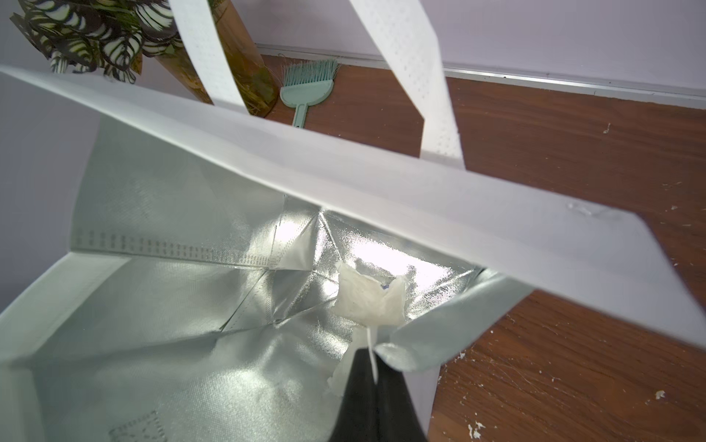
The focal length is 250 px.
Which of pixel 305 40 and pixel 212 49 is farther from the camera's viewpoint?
pixel 305 40

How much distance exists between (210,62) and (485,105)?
450mm

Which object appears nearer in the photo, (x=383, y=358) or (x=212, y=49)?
(x=383, y=358)

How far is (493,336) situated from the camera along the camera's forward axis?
29.7 centimetres

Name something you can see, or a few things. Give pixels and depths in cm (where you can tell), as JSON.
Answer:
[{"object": "teal hand brush", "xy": [307, 82], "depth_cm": 56.4}, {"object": "ice pack", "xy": [369, 302]}]

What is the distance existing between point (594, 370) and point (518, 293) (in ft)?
0.94

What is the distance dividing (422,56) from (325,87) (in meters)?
0.52

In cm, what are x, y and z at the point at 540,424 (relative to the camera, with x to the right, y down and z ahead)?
(18.6, 19.8, 25.7)

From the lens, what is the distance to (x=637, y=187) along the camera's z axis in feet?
1.06

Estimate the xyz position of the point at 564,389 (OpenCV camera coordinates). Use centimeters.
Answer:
(21.6, 16.7, 26.4)

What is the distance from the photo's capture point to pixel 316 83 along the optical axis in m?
0.55

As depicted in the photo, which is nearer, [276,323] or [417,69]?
[417,69]

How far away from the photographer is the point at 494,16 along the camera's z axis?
38.3cm

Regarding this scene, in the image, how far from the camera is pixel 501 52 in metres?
0.42

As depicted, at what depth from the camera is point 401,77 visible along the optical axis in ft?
0.29

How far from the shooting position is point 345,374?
0.28 meters

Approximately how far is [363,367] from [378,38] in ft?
0.34

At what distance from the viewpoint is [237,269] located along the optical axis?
0.26 meters
